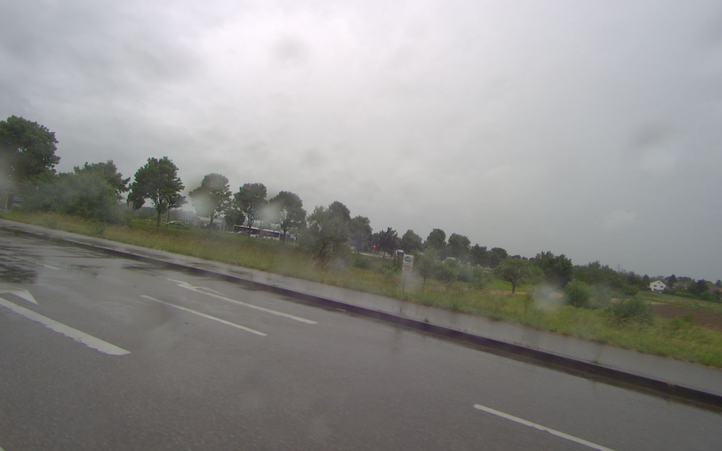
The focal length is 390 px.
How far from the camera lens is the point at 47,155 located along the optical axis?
43.0 metres

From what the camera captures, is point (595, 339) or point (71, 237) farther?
point (71, 237)

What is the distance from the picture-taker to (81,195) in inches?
1565

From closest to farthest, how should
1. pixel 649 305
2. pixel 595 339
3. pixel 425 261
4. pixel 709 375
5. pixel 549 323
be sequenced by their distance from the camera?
1. pixel 709 375
2. pixel 595 339
3. pixel 549 323
4. pixel 649 305
5. pixel 425 261

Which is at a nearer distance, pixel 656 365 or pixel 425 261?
pixel 656 365

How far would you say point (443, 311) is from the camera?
31.6 ft

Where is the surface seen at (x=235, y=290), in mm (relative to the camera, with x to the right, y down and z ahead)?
(-2984, 1490, 9396)

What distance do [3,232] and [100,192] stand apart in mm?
28292

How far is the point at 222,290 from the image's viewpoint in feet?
29.7

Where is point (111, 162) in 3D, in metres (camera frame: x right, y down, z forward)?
(-32.02, -7.72, 51.21)

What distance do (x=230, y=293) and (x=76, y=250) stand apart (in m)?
8.46

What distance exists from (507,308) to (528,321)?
2032 millimetres

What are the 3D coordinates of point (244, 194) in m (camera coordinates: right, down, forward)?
(-21.03, -5.27, 71.29)

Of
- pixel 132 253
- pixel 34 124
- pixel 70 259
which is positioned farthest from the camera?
pixel 34 124

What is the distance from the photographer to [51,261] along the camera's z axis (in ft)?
32.4

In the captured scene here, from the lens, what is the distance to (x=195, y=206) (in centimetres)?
6577

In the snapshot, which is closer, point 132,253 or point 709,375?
point 709,375

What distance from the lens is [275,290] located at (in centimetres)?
973

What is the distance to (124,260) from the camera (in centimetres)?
1255

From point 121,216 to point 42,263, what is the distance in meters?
39.0

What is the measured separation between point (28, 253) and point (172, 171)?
5203 centimetres

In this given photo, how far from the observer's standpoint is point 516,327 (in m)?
8.77

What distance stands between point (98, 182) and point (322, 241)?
23757mm
